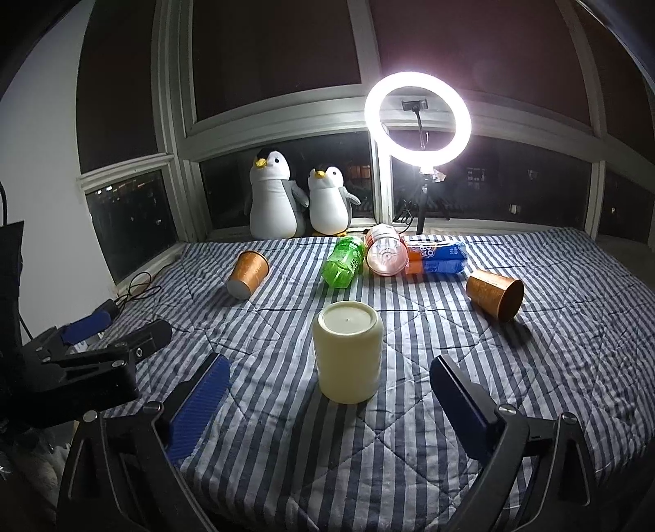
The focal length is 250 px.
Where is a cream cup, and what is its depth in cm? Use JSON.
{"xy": [348, 352], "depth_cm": 23.3}
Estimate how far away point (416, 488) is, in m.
0.167
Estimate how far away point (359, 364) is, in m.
0.240
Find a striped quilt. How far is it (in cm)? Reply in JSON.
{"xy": [531, 368], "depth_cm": 24.9}
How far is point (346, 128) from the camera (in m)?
0.658
